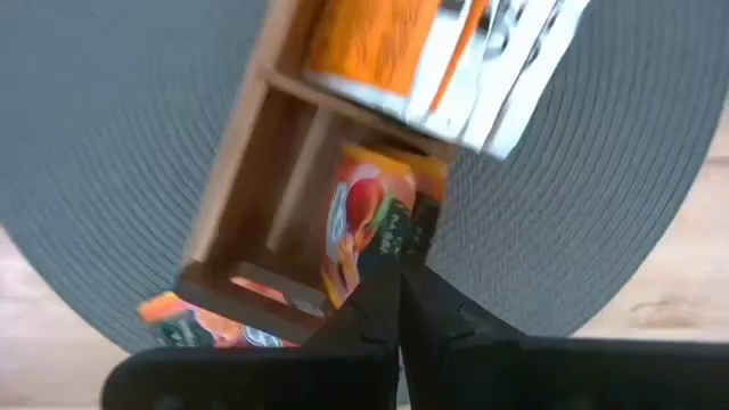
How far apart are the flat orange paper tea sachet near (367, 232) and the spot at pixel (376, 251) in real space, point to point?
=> 0.8 cm
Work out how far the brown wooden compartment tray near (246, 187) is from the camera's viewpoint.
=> 14.8 cm
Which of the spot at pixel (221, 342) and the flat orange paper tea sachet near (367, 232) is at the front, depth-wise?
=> The flat orange paper tea sachet near (367, 232)
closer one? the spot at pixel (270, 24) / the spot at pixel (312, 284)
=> The spot at pixel (270, 24)
